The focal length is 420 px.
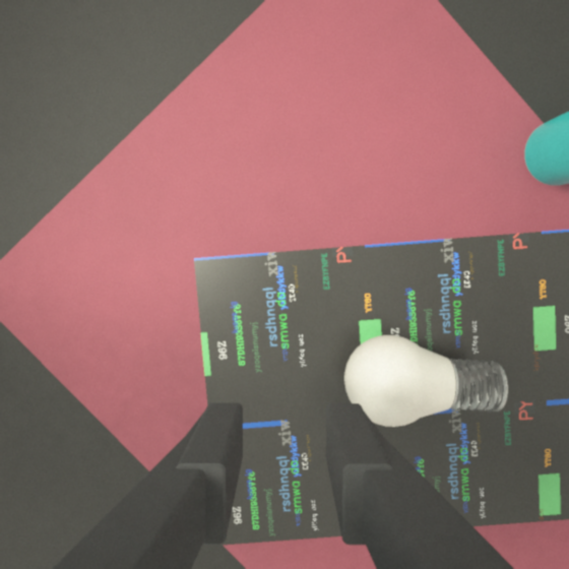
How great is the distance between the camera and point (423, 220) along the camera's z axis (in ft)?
0.87

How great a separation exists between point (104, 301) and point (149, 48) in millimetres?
158

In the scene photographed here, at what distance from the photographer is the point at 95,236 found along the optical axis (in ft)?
0.87

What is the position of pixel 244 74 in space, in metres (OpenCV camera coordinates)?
(-0.024, -0.128, 0.258)

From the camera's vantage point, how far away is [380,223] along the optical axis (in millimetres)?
265

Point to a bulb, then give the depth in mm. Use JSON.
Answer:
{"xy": [419, 382], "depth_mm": 196}

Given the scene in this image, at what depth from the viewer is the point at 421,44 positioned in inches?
10.11

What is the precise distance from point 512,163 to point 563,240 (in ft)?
0.20

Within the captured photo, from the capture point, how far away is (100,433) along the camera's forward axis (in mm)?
276

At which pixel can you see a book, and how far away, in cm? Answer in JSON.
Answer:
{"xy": [420, 296], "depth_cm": 23.6}

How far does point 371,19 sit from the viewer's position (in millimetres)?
256

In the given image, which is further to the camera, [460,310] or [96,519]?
[96,519]

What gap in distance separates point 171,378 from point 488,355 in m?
0.19

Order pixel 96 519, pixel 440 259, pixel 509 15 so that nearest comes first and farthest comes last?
pixel 440 259
pixel 509 15
pixel 96 519

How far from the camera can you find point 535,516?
0.808ft

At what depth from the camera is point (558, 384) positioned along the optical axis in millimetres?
240

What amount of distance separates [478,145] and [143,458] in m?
0.29

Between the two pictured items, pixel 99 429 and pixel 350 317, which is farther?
pixel 99 429

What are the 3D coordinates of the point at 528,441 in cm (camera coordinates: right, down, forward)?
(14.0, 9.0, 24.3)
